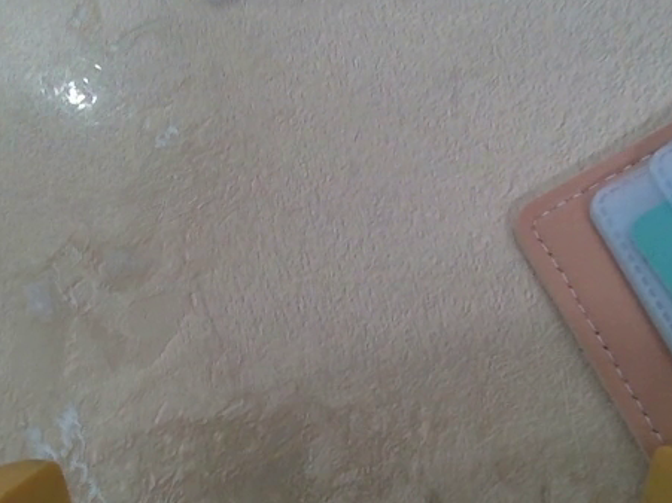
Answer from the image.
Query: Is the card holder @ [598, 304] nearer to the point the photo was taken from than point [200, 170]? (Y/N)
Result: Y
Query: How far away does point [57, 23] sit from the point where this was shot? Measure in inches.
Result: 5.1 in
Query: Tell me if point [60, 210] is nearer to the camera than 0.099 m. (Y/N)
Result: N
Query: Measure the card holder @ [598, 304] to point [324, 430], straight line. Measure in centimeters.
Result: 5.4 cm
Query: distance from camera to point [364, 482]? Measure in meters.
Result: 0.104 m
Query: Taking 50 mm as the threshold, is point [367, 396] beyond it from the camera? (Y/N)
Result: Y
